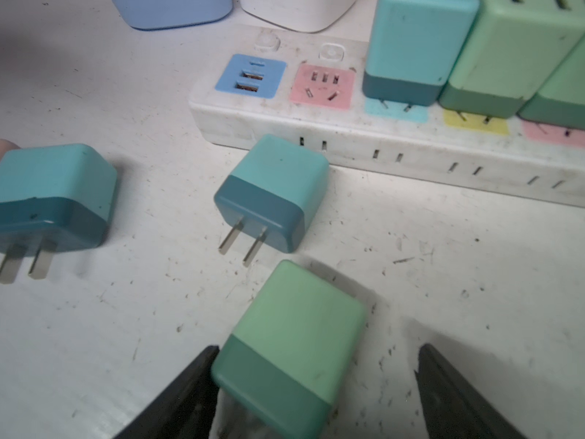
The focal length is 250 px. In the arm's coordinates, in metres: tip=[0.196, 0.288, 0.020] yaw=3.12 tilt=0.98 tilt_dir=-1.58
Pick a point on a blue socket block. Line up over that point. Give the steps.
Blue socket block: pixel (252, 75)
Spot straight below the gripper: (317, 356)
Error right in the picture ≈ -0.040 m
Error up in the picture ≈ 0.139 m
Picture right, in the arm's axes = (cos(yaw), sin(yaw)) = (cos(3.12), sin(3.12)) = (-1.000, 0.022)
Picture up, in the arm's axes = (-sin(yaw), cos(yaw)) = (-0.022, -1.000)
Move = error right × picture right + error up × picture up = -0.040 × (-1.000, 0.022) + 0.139 × (-0.022, -1.000) = (0.037, -0.140) m
Goal = tip + move = (0.196, 0.288) + (0.037, -0.140) = (0.233, 0.148) m
Length of the move = √(0.037² + (-0.140)²) = 0.145 m
Lined up before the move (within 0.02 m)? 0.145 ≥ 0.02, so no
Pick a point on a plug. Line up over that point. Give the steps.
Plug: pixel (42, 206)
Spot straight below the gripper: (317, 356)
Error right in the picture ≈ -0.118 m
Error up in the picture ≈ 0.052 m
Picture right, in the arm's axes = (cos(yaw), sin(yaw)) = (cos(3.12), sin(3.12)) = (-1.000, 0.022)
Picture up, in the arm's axes = (-sin(yaw), cos(yaw)) = (-0.022, -1.000)
Move = error right × picture right + error up × picture up = -0.118 × (-1.000, 0.022) + 0.052 × (-0.022, -1.000) = (0.117, -0.055) m
Goal = tip + move = (0.196, 0.288) + (0.117, -0.055) = (0.313, 0.233) m
Length of the move = √(0.117² + (-0.055)²) = 0.129 m
Lined up before the move (within 0.02 m)? 0.129 ≥ 0.02, so no
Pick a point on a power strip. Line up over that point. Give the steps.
Power strip: pixel (513, 156)
Spot straight below the gripper: (317, 356)
Error right in the picture ≈ 0.097 m
Error up in the picture ≈ 0.082 m
Picture right, in the arm's axes = (cos(yaw), sin(yaw)) = (cos(3.12), sin(3.12)) = (-1.000, 0.022)
Picture up, in the arm's axes = (-sin(yaw), cos(yaw)) = (-0.022, -1.000)
Move = error right × picture right + error up × picture up = 0.097 × (-1.000, 0.022) + 0.082 × (-0.022, -1.000) = (-0.099, -0.080) m
Goal = tip + move = (0.196, 0.288) + (-0.099, -0.080) = (0.097, 0.208) m
Length of the move = √((-0.099)² + (-0.080)²) = 0.127 m
Lined up before the move (within 0.02 m)? 0.127 ≥ 0.02, so no
